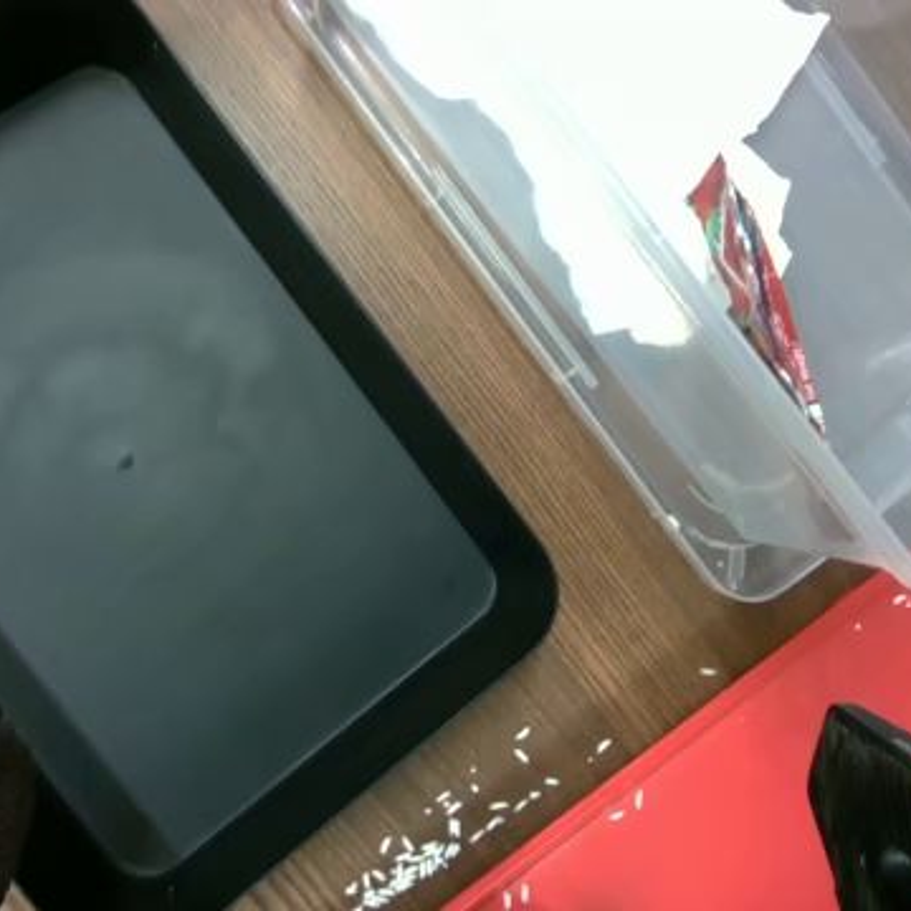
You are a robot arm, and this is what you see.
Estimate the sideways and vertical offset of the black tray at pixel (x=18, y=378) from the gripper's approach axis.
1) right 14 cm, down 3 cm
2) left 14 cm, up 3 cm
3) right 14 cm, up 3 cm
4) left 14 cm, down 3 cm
4) left 14 cm, down 3 cm
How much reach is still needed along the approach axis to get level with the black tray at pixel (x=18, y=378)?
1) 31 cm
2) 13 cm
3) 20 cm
3) 20 cm
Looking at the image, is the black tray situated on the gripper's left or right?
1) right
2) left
2) left
